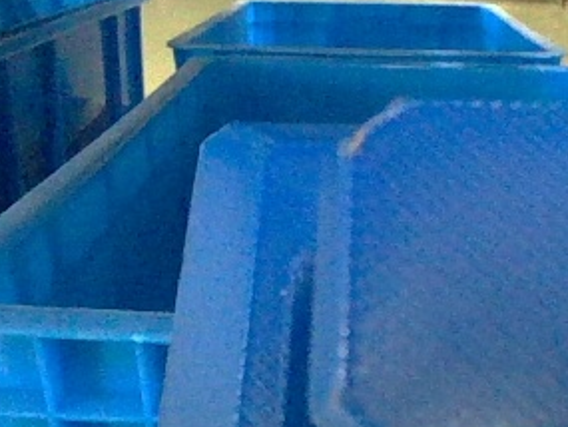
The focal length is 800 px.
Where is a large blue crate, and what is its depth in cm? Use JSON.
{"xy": [427, 32], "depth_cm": 101.6}
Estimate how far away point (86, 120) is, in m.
0.831
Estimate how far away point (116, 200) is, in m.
0.359
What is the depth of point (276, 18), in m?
1.019
